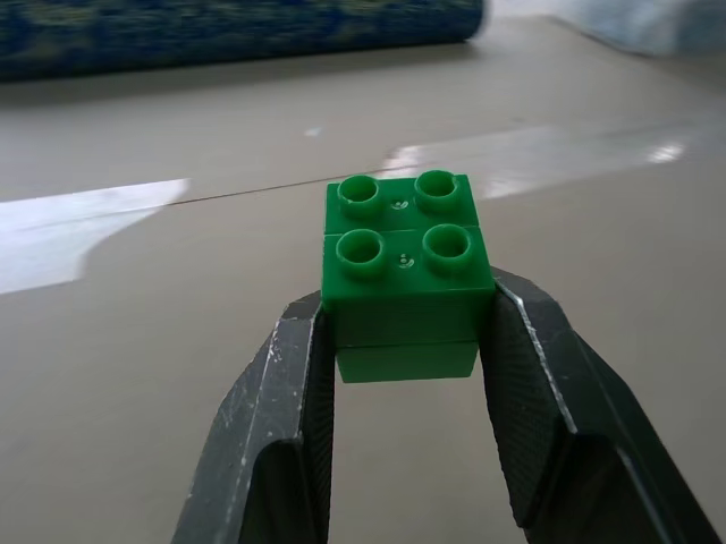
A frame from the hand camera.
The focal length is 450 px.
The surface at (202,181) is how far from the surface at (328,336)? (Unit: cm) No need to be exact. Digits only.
16
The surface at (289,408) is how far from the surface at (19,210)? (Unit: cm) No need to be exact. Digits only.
20
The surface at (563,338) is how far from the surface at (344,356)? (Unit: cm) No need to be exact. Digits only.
5
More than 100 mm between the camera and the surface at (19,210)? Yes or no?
Yes.
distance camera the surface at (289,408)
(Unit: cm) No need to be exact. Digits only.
6
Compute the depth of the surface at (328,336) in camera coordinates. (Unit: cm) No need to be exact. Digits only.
9
